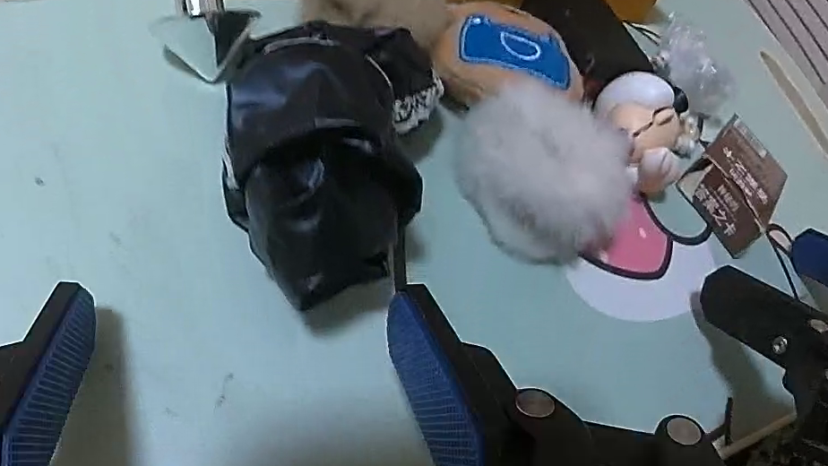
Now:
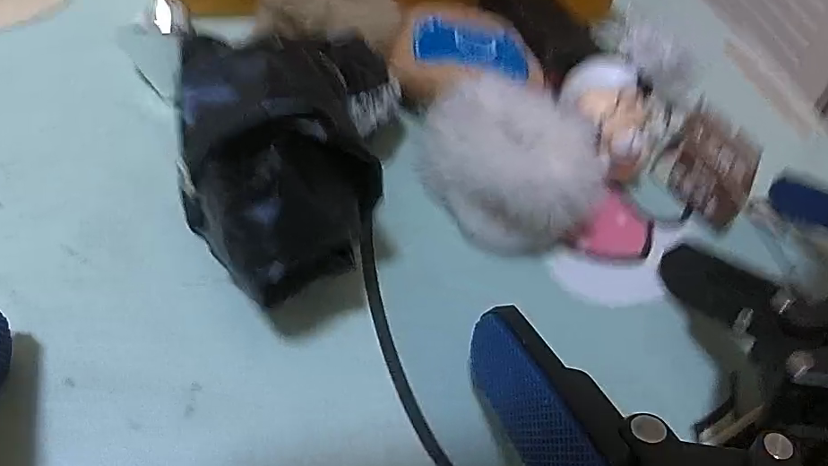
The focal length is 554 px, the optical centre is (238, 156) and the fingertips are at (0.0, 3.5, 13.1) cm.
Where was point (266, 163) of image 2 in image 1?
[312, 175]
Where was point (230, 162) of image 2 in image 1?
[276, 168]
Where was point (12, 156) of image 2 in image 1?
[57, 133]
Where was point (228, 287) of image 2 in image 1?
[265, 282]
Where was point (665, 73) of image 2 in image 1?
[701, 87]
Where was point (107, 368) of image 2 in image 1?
[146, 355]
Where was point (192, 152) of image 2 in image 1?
[239, 153]
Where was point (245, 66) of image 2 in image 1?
[297, 73]
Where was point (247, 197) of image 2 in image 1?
[292, 210]
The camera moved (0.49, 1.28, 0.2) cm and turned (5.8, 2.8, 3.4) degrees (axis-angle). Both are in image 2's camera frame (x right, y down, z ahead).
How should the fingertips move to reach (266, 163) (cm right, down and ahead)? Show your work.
Same point in image 1: (312, 175)
Lens distortion: small
Corrected for the turn = (312, 175) rotated by (-5.8, -2.8, -3.4) degrees = (288, 228)
Disparity in y = 228 − 163 = 65 px
Pixels from centre = 228 − 156 = 72 px
Depth = (focal length × move down − pixels from centre × move ahead) ÷ disparity = (554 × 1.28 − 72 × 0.2) ÷ 65 = (709.12 − 14.4) ÷ 65 = 694.72 ÷ 65 = 10.7 cm
Right of the camera = (x − centre x) × depth ÷ focal length = (266 − 238) × 10.7 ÷ 554 = 0.5 cm
Down from the camera = (y − centre y) × depth ÷ focal length = (163 − 156) × 10.7 ÷ 554 = 0.1 cm
Offset = (right, down, depth) − fingertips = (0.5, 0.1, 10.7) − (0.0, 3.5, 13.1) = (0.5, -3.4, -2.4) cm
Between the fingers? no
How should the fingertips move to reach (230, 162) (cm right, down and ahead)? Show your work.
Same point in image 1: (276, 168)
Lens distortion: small
Corrected for the turn = (276, 168) rotated by (-5.8, -2.8, -3.4) degrees = (251, 223)
Disparity in y = 223 − 162 = 61 px
Pixels from centre = 223 − 156 = 67 px
Depth = (focal length × move down − pixels from centre × move ahead) ÷ disparity = (554 × 1.28 − 67 × 0.2) ÷ 61 = (709.12 − 13.4) ÷ 61 = 695.72 ÷ 61 = 11.4 cm
Right of the camera = (x − centre x) × depth ÷ focal length = (230 − 238) × 11.4 ÷ 554 = -0.2 cm
Down from the camera = (y − centre y) × depth ÷ focal length = (162 − 156) × 11.4 ÷ 554 = 0.1 cm
Offset = (right, down, depth) − fingertips = (-0.2, 0.1, 11.4) − (0.0, 3.5, 13.1) = (-0.2, -3.4, -1.7) cm
Between the fingers? no
